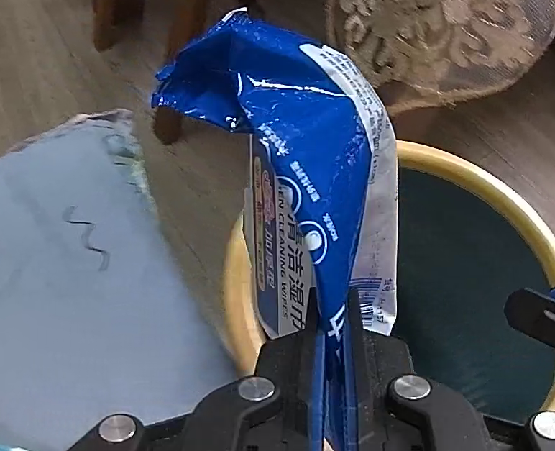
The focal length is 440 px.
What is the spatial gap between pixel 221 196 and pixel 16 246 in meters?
0.38

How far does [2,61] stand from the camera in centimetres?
71.7

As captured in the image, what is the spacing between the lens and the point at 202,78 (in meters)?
0.12

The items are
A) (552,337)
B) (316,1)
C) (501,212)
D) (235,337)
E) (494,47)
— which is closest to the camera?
(552,337)

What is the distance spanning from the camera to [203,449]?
6.5 centimetres

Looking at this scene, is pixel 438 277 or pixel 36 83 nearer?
pixel 438 277

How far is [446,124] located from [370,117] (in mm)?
769

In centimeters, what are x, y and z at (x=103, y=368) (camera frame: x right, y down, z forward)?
(-10.1, 8.2, 23.3)

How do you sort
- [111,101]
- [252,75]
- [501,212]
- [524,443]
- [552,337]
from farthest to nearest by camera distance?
[111,101] → [501,212] → [552,337] → [252,75] → [524,443]

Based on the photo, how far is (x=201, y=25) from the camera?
51.2 cm

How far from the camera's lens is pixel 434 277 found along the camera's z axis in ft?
1.36

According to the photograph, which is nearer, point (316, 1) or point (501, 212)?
point (501, 212)

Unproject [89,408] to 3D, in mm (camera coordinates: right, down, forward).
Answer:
(-107, 103, 218)

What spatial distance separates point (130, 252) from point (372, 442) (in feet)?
0.78

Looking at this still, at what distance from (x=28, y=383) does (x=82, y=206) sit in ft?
0.41

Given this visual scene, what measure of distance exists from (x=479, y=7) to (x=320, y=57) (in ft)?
0.67

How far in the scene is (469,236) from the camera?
1.178 ft

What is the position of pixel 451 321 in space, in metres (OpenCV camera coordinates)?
(0.174, 0.100, 0.418)

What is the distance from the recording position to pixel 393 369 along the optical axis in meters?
0.09

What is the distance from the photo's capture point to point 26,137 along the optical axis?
2.042ft

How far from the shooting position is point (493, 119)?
0.84 m

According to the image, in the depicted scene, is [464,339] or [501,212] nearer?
[501,212]

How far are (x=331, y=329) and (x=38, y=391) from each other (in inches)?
8.00
